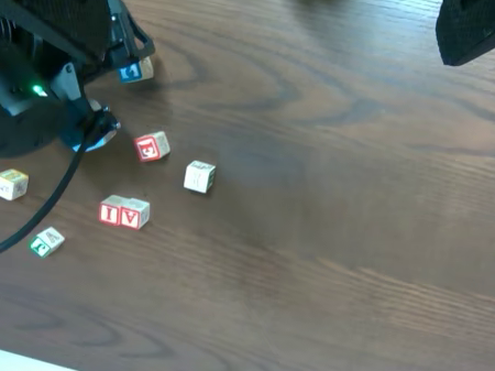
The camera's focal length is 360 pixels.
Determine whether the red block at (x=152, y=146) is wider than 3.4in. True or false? False.
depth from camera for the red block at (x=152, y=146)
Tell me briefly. From where the picture was taken, the red block at (x=152, y=146) is about 18in away.
